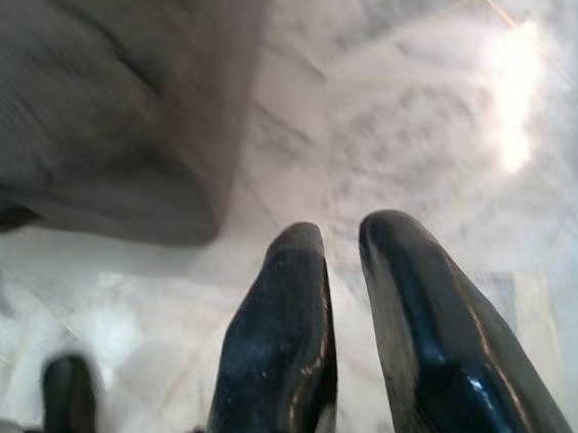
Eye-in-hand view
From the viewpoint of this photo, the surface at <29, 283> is 60.8 cm away.
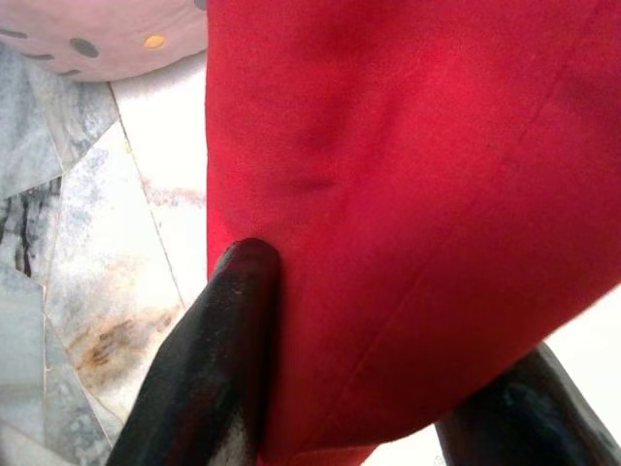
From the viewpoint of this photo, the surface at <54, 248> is 71.9 cm away.
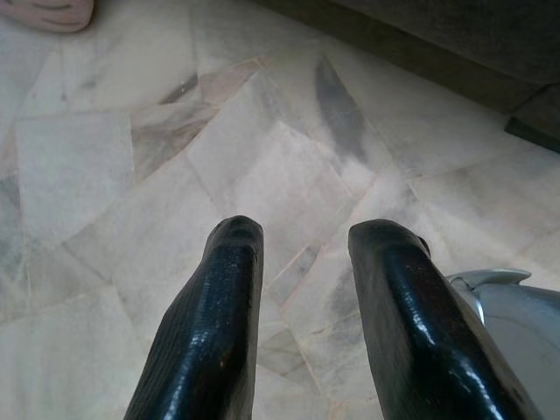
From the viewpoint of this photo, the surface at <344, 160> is 67.5 cm away.
